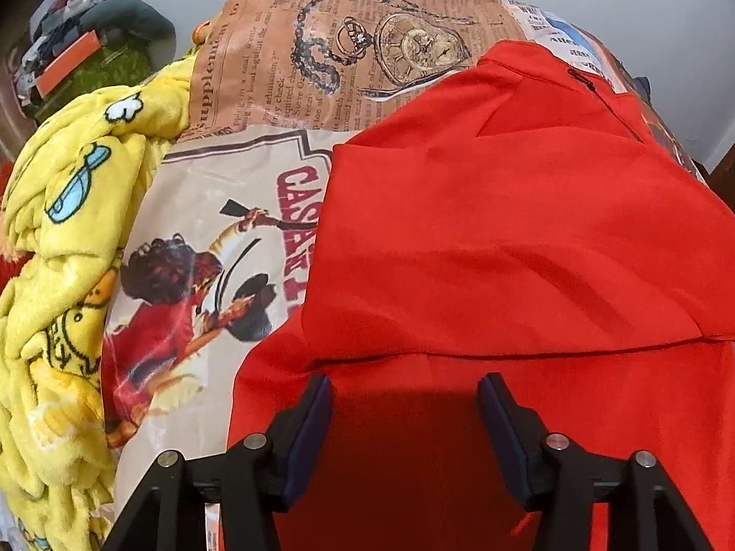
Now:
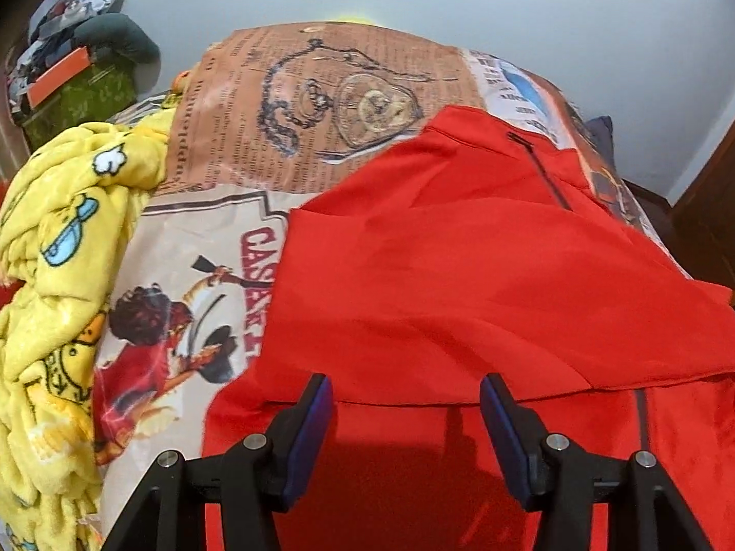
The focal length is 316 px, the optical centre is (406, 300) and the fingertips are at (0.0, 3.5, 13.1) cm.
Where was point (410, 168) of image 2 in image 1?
[469, 99]
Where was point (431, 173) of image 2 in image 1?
[493, 104]
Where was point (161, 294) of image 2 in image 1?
[184, 245]
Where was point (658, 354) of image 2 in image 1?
out of view
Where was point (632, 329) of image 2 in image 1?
[726, 275]
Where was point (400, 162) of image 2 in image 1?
[456, 93]
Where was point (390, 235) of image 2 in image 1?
[455, 165]
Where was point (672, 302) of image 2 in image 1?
out of view
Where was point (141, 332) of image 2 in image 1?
[160, 289]
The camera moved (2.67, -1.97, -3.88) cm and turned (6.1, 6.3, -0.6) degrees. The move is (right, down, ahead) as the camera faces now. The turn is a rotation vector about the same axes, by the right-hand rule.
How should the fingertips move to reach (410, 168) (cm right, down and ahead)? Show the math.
Match in image 1: (469, 99)
Lens distortion: too large to triangulate
Estimated depth ≈ 29.5 cm
Right of the camera ≈ 0.4 cm
Down from the camera ≈ -13.2 cm
Offset = (right, down, depth) - fingertips = (0.4, -13.2, 29.5) - (0.0, 3.5, 13.1) = (0.4, -16.7, 16.4) cm
If I closed now, would that point be between the fingertips? no
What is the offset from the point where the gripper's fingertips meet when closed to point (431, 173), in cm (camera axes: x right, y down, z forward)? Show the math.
Match in image 1: (493, 104)
Lens distortion: too large to triangulate
Estimated depth ≈ 29.2 cm
Right of the camera ≈ 2.5 cm
Down from the camera ≈ -12.6 cm
Offset = (right, down, depth) - fingertips = (2.5, -12.6, 29.2) - (0.0, 3.5, 13.1) = (2.5, -16.1, 16.1) cm
If I closed now, would that point be between the fingertips? no
